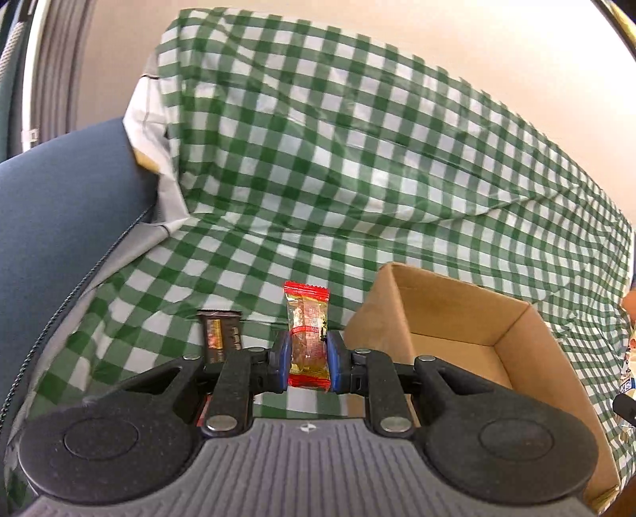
Does point (x=352, y=281) lie beyond 100 cm of the camera?

No.

What depth would a depth sensor at the camera report for point (x=118, y=210)? I need it in cm. Just the number.

34.3

What distance separates point (x=487, y=112) from the camera? I need it in cm. Just the number.

51.3

